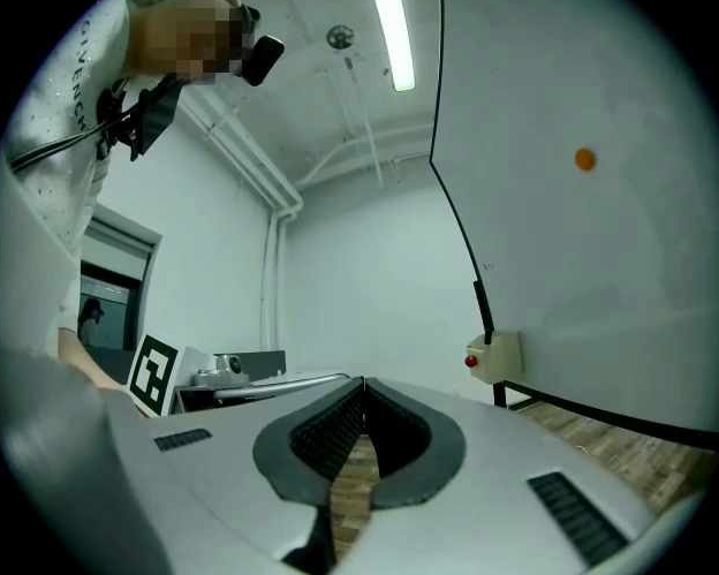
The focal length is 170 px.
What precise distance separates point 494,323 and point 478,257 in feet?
0.674

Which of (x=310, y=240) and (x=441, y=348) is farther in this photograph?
(x=310, y=240)

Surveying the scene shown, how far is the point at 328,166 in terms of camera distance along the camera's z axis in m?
2.221

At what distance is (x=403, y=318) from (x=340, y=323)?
68.1cm

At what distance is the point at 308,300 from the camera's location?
2.005m

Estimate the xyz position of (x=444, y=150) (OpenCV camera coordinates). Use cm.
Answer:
(30.8, -50.3, 50.3)

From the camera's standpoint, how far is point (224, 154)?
4.612 feet

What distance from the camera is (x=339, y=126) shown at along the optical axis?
1726mm

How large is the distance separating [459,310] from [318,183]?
96.90 inches

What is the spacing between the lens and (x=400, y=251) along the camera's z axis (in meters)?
1.851

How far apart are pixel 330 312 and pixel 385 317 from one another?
615 mm

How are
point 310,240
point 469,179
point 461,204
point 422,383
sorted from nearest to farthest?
point 469,179
point 461,204
point 422,383
point 310,240

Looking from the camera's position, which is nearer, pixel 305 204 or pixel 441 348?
pixel 441 348

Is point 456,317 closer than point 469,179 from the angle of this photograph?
No

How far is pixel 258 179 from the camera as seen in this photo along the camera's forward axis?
1.712 m

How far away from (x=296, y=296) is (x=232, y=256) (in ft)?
2.799

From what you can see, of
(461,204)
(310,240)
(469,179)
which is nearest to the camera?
(469,179)

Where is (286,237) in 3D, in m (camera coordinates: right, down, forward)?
(-0.995, -0.674, 2.229)

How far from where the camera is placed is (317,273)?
2.027 metres

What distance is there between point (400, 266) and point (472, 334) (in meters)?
1.041

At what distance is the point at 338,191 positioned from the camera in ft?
7.115

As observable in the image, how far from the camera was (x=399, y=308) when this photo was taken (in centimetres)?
176.2

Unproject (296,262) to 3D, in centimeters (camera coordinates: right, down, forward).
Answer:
(-79.2, -32.0, 212.0)
